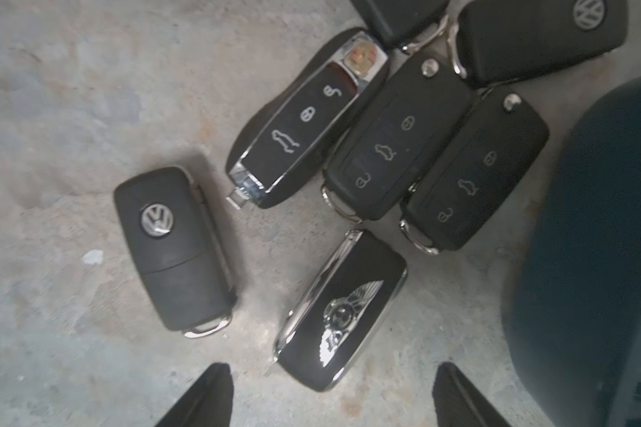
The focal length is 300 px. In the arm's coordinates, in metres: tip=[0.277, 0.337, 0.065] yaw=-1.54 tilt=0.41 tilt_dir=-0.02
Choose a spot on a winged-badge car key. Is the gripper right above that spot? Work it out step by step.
Winged-badge car key: at (342, 314)
Going straight down, the gripper lands at: (332, 321)
Gap right in the image: about 0.004 m
Gap up in the image: about 0.003 m
Image right, in the arm's axes = (cos(yaw), sin(yaw)) = (cos(-1.54), sin(-1.54)) = (0.031, -1.000)
Image up, in the arm's axes = (-sin(yaw), cos(yaw)) = (1.000, 0.031)
Move = gap right * image right + gap up * image up = 0.004 * (0.031, -1.000) + 0.003 * (1.000, 0.031) = (0.003, -0.004) m
New position = tip + move = (0.277, 0.337) + (0.003, -0.004) = (0.280, 0.333) m
Length of the move = sqrt(0.003^2 + (-0.004)^2) = 0.005 m
Lined up (within 0.02 m)? 0.005 < 0.02, so yes
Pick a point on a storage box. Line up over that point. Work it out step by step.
Storage box: at (613, 244)
Going straight down, the gripper lands at: (332, 321)
Gap right in the image: about 0.082 m
Gap up in the image: about 0.038 m
Image right, in the arm's axes = (cos(yaw), sin(yaw)) = (cos(-1.54), sin(-1.54)) = (0.031, -1.000)
Image up, in the arm's axes = (-sin(yaw), cos(yaw)) = (1.000, 0.031)
Move = gap right * image right + gap up * image up = 0.082 * (0.031, -1.000) + 0.038 * (1.000, 0.031) = (0.041, -0.081) m
New position = tip + move = (0.277, 0.337) + (0.041, -0.081) = (0.318, 0.256) m
Length of the move = sqrt(0.041^2 + (-0.081)^2) = 0.091 m
Lined up before moving (within 0.02 m)? 0.091 >= 0.02, so no
